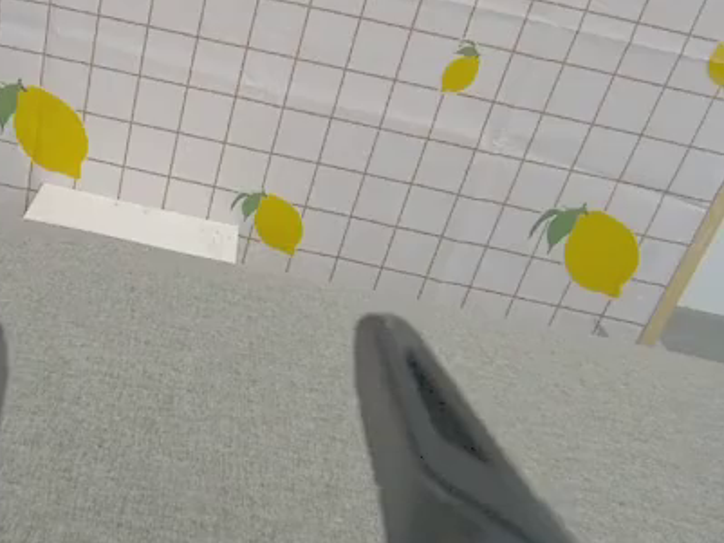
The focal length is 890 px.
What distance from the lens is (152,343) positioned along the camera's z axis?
36.0 centimetres

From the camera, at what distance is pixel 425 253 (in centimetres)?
100.9

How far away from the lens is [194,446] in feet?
1.00

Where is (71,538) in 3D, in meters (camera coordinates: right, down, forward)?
(-0.086, 0.081, 0.254)

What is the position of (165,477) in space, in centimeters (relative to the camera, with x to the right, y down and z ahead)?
(-6.5, 6.9, 28.9)

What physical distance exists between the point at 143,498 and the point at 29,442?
4.5 cm

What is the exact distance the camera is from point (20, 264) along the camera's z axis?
0.39 metres

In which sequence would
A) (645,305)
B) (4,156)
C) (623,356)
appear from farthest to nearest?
1. (645,305)
2. (4,156)
3. (623,356)

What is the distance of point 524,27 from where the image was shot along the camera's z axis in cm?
90.1

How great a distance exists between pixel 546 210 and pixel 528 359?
1.912ft

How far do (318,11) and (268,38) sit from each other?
0.178 ft

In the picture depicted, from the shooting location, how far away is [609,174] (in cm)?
98.2

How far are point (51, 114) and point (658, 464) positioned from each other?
2.345 feet

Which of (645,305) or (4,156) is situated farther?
(645,305)

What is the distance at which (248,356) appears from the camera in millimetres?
369

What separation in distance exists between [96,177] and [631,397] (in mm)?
662

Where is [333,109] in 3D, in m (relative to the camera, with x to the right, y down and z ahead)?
(-0.032, -0.165, 0.921)

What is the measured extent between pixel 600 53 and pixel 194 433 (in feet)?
2.36

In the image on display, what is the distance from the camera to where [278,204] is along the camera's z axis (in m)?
0.97

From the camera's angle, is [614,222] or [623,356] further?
[614,222]

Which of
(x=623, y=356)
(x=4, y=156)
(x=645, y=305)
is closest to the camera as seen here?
(x=623, y=356)

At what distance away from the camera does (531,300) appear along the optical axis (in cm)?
103.7
